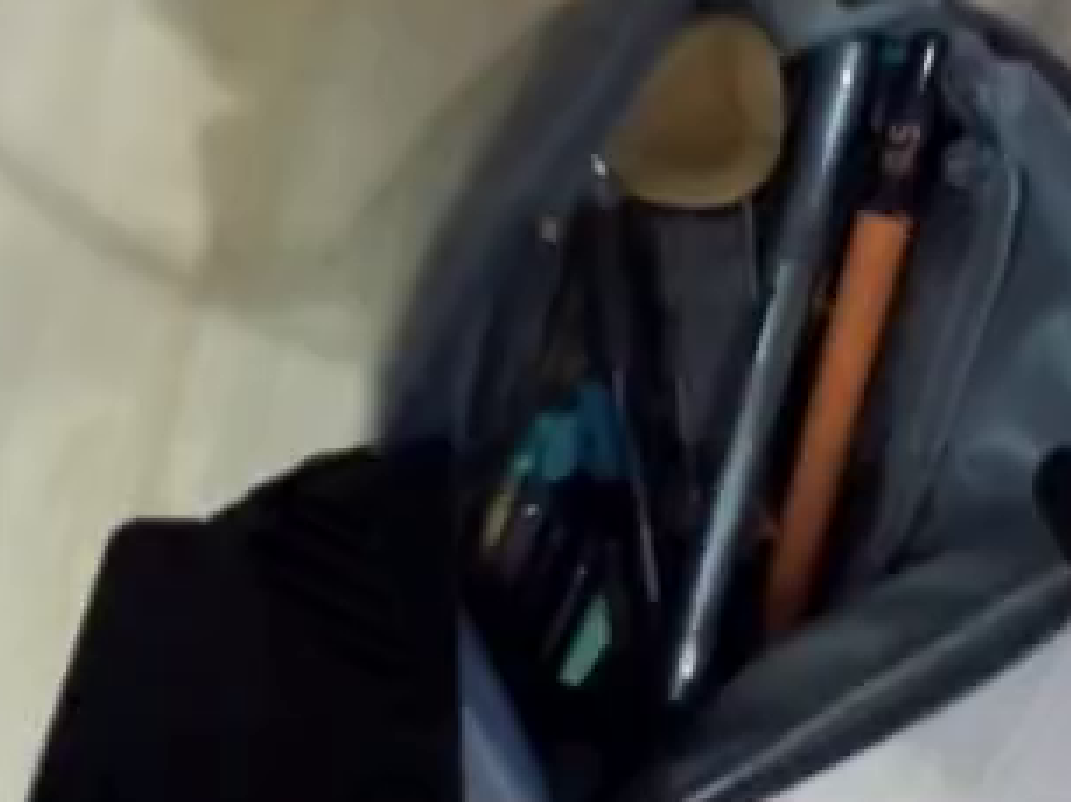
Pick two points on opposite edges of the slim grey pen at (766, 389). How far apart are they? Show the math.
Physical size ≈ 13.8 cm
Opposite edges: (696, 692), (846, 44)
Size in the image = √((846 − 696)² + (692 − 44)²) = 665 px
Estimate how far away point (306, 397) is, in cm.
30.6
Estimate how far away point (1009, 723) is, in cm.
34.7
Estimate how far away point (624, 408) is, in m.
0.267
